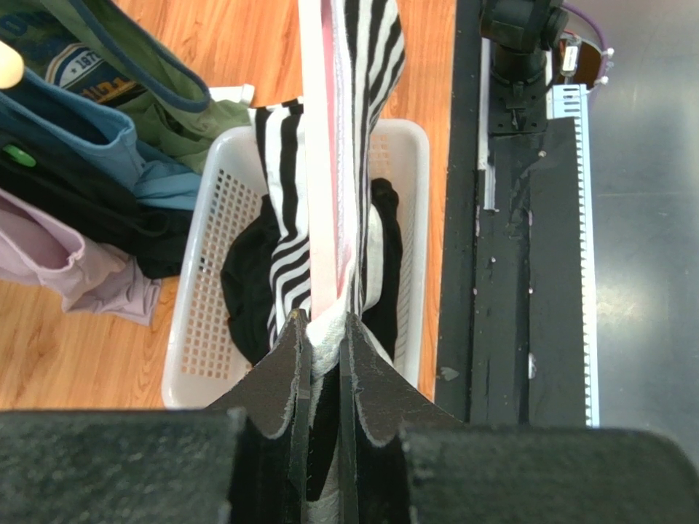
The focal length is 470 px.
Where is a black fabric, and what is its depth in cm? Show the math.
Position in the image: (63, 184)
Edges: (9, 192), (39, 137)
Size in pixels = sqrt((39 - 9)**2 + (192 - 137)**2) = 63 px
Actual size ~ 5.2 cm
Depth = focal length * actual size / size in pixels = 470 * 5.2 / 63 = 38.8 cm
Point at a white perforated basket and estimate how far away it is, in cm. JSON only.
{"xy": [205, 362], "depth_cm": 54.2}
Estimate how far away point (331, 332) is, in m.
0.122
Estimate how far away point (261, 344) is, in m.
0.539
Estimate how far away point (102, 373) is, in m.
0.638
